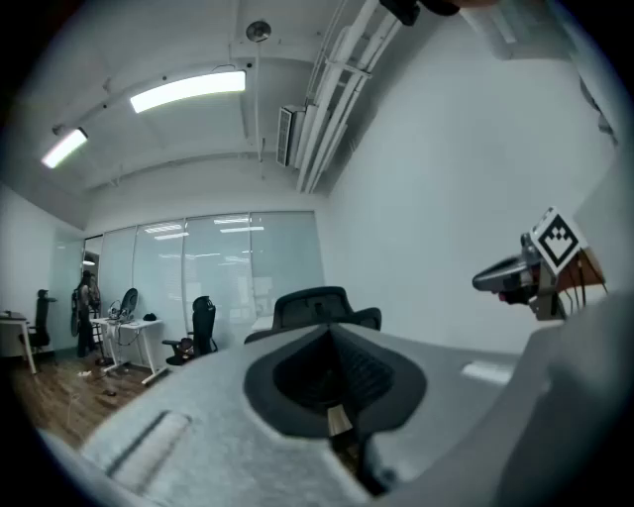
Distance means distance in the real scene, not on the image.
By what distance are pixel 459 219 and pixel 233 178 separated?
146.53 inches

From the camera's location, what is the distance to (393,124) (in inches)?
42.85

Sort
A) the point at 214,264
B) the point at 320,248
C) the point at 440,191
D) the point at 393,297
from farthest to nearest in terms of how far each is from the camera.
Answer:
1. the point at 320,248
2. the point at 214,264
3. the point at 393,297
4. the point at 440,191

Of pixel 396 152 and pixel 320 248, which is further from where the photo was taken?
pixel 320 248

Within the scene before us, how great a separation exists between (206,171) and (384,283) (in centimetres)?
402.4

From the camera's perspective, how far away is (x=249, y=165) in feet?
9.620

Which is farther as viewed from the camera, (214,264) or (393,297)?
(214,264)

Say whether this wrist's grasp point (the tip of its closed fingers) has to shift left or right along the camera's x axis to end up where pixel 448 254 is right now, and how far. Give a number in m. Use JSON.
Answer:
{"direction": "right", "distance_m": 0.883}

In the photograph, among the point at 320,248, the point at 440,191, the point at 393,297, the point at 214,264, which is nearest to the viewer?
the point at 440,191

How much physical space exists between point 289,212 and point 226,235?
52.49 inches

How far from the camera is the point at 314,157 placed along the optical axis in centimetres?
218.2

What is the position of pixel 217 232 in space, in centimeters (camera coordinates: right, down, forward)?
(-199.0, -38.2, 246.3)

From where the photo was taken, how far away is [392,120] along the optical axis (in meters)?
1.080

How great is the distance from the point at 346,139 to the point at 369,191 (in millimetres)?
1057

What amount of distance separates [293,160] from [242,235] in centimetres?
168.2

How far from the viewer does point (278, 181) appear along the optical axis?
3.085 meters

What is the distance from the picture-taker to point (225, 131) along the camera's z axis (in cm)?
198.8

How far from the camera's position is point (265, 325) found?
2058 millimetres

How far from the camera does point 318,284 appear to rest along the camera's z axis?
2.884m

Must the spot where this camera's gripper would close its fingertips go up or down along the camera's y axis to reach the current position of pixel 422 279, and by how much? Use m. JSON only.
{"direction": "down", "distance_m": 0.179}

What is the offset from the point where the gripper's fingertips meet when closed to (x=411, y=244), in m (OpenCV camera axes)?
(0.775, -0.128, 1.104)

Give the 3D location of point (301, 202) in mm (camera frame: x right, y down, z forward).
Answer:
(-468, -1089, 3138)

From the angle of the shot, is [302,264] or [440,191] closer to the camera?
[440,191]

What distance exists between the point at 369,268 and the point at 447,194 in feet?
4.003

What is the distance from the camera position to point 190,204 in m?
2.346

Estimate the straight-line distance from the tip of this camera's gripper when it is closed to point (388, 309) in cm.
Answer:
169.5

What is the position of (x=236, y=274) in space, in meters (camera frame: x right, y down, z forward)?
(-1.546, 0.399, 2.428)
